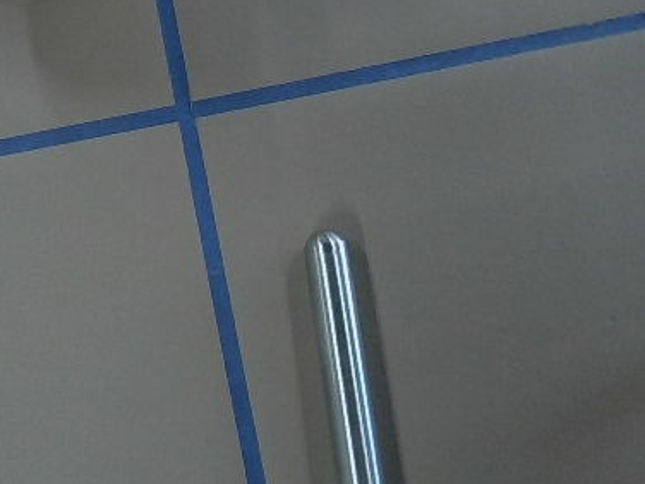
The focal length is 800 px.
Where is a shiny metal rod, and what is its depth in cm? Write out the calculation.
Location: (362, 472)
Edges: (329, 404), (371, 398)
Span in pixels = √((371 − 329)² + (404 − 398)²) = 42 px
Actual span ≈ 2.2 cm
Depth = focal length × actual span / span in pixels = 800 × 2.2 / 42 = 41.9 cm
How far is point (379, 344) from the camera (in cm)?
43.5
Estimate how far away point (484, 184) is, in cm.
44.2
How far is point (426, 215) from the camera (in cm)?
44.1
